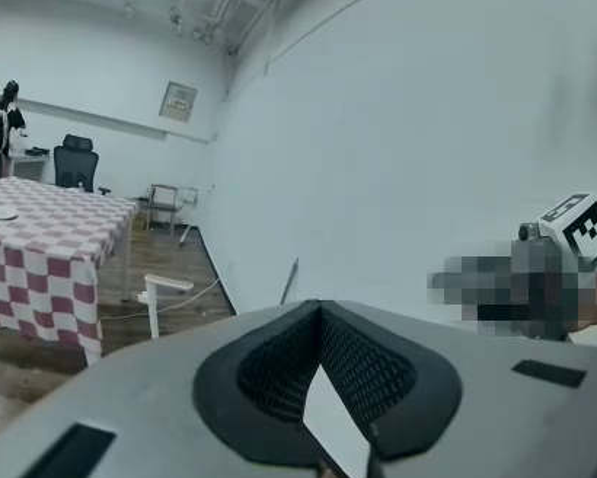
### I'd like the distance from the camera to the point at x=153, y=296. [m] Tell me briefly.
It's 0.525 m away.

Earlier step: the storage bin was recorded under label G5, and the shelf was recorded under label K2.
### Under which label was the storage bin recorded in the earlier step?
The storage bin was recorded under label G5.

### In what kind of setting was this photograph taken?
An indoor room with wooden flooring

### Give me the direct distance from the point at x=153, y=296 to the surface at x=463, y=118. [m] Tell me briefly.
Looks like 0.922 m.

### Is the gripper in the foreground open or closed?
Closed, or nearly so

### If I'm looking through this camera, how far away is the surface at x=335, y=5 (m)? Tell me briefly.
Depth: 0.852 m.

### What distance is there between the surface at x=267, y=137 and the surface at x=144, y=53 (m)? Tell me briefly.
About 2.918 m.

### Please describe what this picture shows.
The picture shows a wrist-level view past black gripper fingers into a pale-walled room, with a checkered cloth on a table, an office chair and a person at the left, and a second device with a black-and-white marker at the right.

